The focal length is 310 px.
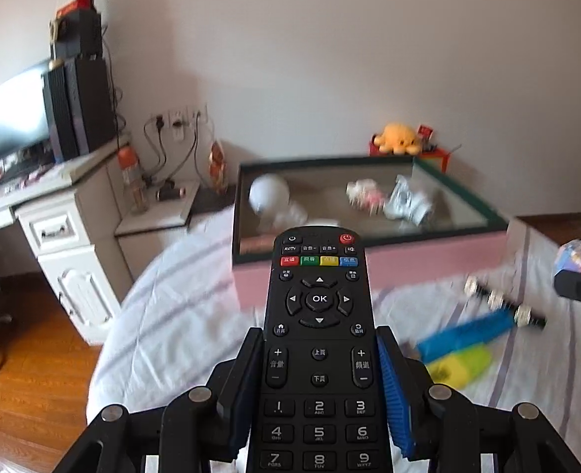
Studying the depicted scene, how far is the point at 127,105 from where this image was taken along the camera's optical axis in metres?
1.145

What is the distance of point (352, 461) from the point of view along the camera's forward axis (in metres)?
0.067

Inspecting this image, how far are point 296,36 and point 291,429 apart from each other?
4.512 ft

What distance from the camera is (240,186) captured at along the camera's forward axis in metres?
0.407

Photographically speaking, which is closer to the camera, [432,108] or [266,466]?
[266,466]

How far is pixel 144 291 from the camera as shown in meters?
0.290

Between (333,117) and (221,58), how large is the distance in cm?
56.5

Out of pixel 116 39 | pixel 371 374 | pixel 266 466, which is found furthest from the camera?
pixel 116 39

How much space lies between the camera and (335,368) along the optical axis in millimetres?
95

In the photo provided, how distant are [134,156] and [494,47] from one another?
6.003 ft

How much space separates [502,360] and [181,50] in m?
1.409

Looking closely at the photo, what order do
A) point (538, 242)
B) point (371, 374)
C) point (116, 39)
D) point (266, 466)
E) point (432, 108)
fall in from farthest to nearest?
1. point (432, 108)
2. point (116, 39)
3. point (538, 242)
4. point (371, 374)
5. point (266, 466)

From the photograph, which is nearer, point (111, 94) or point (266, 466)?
point (266, 466)

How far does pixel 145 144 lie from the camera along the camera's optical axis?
123.2cm

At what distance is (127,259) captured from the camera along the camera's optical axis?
1.094 metres

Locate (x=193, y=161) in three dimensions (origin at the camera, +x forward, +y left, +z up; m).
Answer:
(1.315, 0.441, 0.341)

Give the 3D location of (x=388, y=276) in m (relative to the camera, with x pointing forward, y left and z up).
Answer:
(0.270, -0.090, -0.036)

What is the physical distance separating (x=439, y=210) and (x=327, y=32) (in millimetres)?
1110

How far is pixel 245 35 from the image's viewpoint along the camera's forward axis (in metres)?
1.081

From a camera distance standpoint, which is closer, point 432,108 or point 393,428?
point 393,428

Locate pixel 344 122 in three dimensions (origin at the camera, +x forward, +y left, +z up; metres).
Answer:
(1.330, -0.241, 0.529)

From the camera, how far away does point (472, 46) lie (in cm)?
115.5

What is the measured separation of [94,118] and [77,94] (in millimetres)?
143
